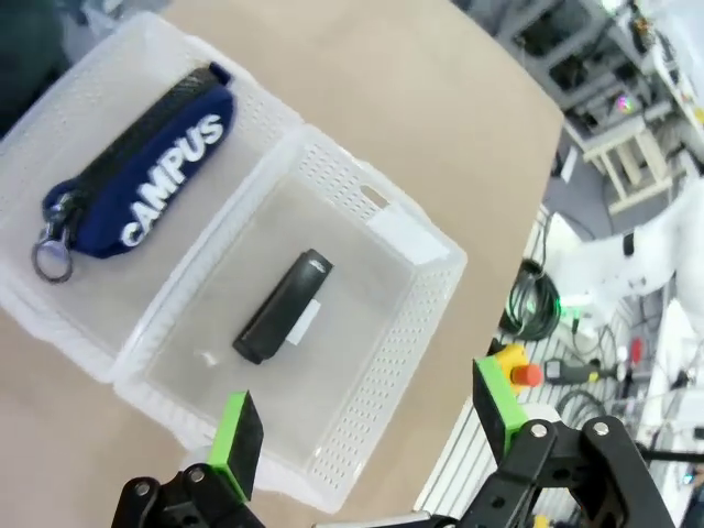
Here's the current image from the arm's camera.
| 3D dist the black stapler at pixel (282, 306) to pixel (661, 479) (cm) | 96.5 |
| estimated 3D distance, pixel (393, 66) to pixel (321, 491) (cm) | 52.9 |
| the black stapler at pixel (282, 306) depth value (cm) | 34.4 |
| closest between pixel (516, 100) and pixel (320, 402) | pixel (320, 402) |
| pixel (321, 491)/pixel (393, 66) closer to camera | pixel (321, 491) |
